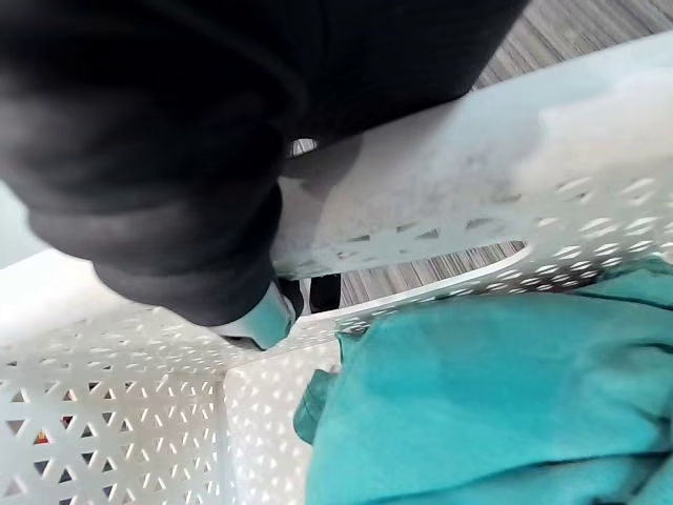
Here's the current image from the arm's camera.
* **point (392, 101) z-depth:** 6 cm
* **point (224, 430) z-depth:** 26 cm
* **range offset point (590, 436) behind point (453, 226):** 4 cm
